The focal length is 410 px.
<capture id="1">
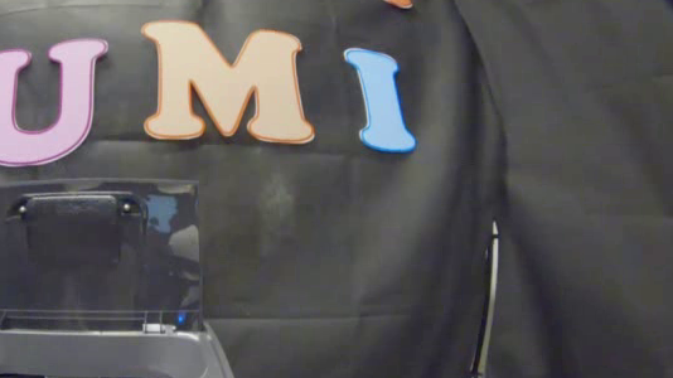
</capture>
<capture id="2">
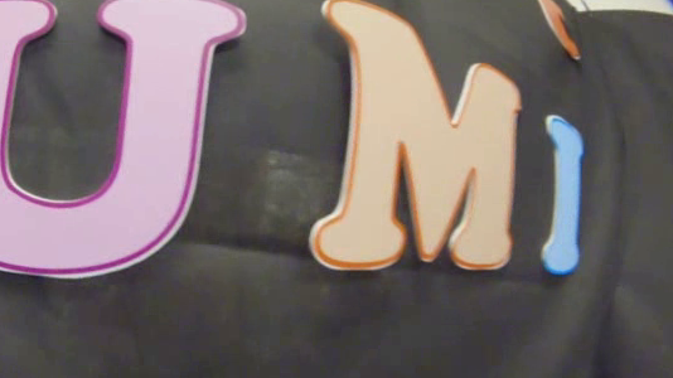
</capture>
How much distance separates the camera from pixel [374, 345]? 41.2cm
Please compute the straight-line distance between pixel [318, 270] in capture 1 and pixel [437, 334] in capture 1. 36.7cm
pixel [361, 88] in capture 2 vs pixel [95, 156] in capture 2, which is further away pixel [361, 88] in capture 2
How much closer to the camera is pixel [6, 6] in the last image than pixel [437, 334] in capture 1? 63.9cm
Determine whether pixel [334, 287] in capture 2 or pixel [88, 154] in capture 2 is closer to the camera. pixel [88, 154] in capture 2
